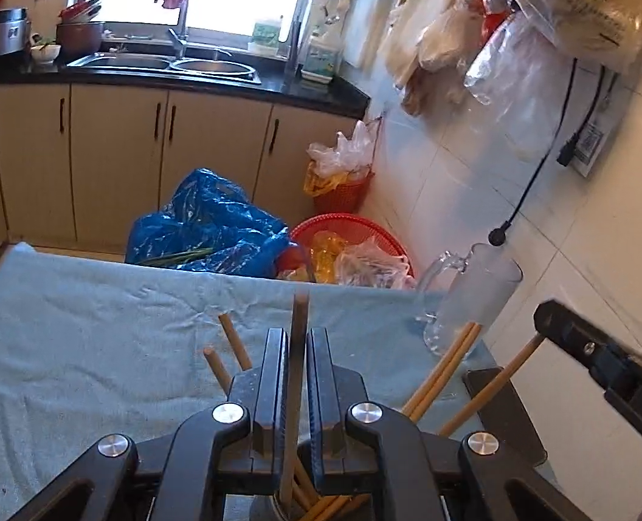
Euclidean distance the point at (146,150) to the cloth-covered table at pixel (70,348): 1.057 meters
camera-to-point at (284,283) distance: 0.522 meters
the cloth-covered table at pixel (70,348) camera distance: 0.325 meters
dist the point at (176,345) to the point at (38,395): 0.165 meters
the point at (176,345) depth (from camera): 0.384 meters
